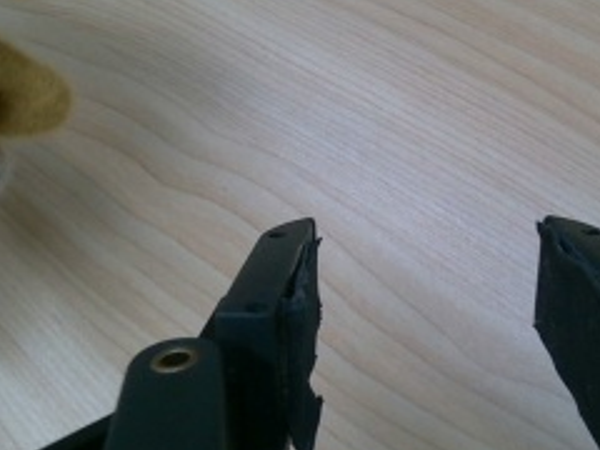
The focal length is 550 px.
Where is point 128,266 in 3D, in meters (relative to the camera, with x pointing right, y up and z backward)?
(-0.057, -0.014, -0.196)

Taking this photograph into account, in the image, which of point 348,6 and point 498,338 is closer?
point 498,338

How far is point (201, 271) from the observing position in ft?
0.624

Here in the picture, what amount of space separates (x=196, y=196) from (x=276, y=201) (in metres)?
0.030

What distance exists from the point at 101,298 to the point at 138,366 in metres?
0.132

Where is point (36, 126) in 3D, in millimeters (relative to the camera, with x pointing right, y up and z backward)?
(-70, 27, -159)

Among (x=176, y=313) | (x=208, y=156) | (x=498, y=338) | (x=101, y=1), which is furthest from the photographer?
(x=101, y=1)

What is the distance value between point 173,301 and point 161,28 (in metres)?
0.128

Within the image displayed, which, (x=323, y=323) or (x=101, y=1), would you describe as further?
(x=101, y=1)

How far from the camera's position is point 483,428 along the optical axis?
5.89 inches

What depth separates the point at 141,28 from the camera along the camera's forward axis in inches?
9.85

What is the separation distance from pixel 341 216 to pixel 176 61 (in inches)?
4.09

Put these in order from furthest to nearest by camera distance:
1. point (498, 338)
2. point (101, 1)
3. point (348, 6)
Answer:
point (101, 1) → point (348, 6) → point (498, 338)

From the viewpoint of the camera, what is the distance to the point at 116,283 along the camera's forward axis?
0.638 ft

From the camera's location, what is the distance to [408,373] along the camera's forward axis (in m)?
0.161

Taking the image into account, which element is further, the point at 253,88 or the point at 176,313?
the point at 253,88

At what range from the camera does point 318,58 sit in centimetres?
22.3

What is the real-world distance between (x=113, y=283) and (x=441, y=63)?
146mm

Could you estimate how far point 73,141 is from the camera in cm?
22.7

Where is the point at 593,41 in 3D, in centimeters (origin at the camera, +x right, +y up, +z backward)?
(11.7, 7.4, -20.2)

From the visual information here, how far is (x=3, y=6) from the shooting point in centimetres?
27.3

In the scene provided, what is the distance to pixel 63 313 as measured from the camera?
193 mm

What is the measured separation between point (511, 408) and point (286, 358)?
104mm
